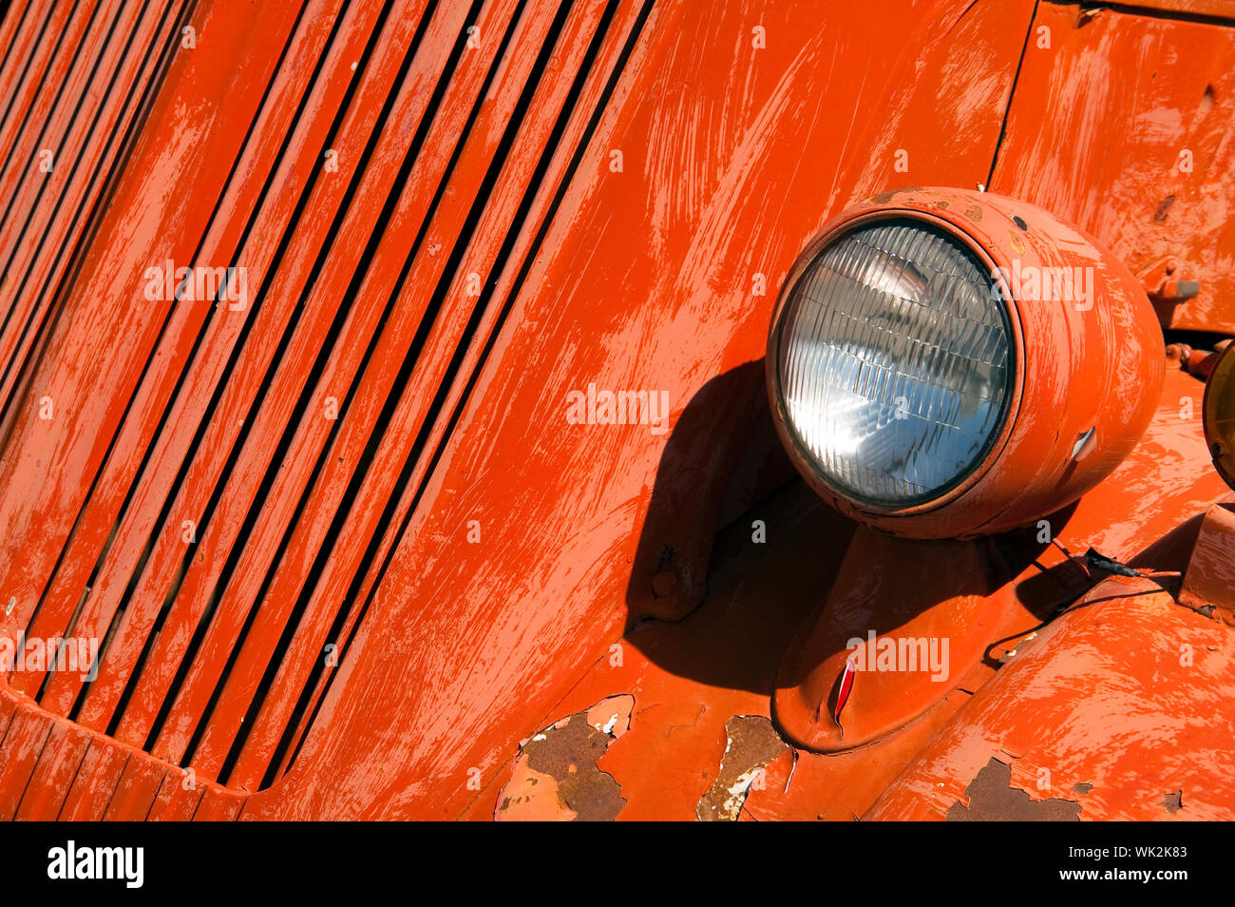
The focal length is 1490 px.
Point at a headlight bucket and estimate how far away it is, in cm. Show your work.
Pixel: (1048, 363)
Opposite edges: (977, 534), (1044, 211)
Size in the image = √((1044 - 977)² + (534 - 211)²) = 330 px
Physical size ≈ 20.4 cm
Depth = focal length × physical size / size in the image = 1490 × 20.4 / 330 = 92.1 cm
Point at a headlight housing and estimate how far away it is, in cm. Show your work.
Pixel: (959, 363)
Opposite edges: (767, 363), (1164, 363)
Size in the image = 1164 - 767 = 397 px
Physical size ≈ 24.5 cm
Depth = focal length × physical size / size in the image = 1490 × 24.5 / 397 = 92.0 cm
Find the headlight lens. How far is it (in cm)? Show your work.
Pixel: (896, 361)
Opposite edges: (896, 218), (896, 507)
Size in the image = 507 - 218 = 289 px
Physical size ≈ 17.8 cm
Depth = focal length × physical size / size in the image = 1490 × 17.8 / 289 = 91.8 cm
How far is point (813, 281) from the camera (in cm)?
95.8
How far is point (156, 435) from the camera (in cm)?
118.8
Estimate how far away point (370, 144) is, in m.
1.163
